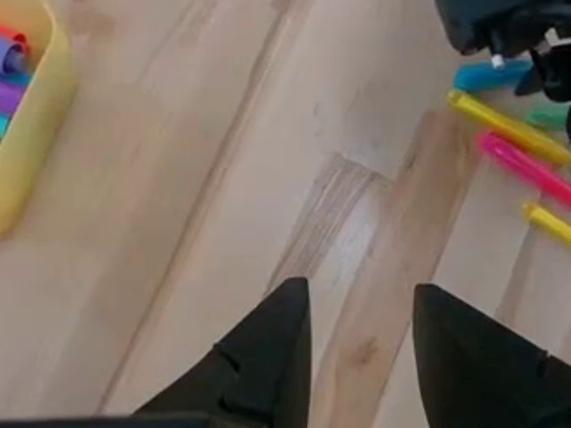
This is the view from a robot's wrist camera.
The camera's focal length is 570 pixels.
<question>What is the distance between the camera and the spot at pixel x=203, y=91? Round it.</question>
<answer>33 cm</answer>
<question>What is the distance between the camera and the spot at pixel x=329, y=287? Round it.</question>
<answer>32 cm</answer>
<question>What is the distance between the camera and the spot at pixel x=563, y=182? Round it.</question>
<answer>33 cm</answer>
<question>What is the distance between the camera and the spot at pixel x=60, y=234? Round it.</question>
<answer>32 cm</answer>
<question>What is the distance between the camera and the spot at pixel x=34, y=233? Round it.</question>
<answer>31 cm</answer>
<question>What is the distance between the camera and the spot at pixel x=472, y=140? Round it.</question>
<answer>34 cm</answer>
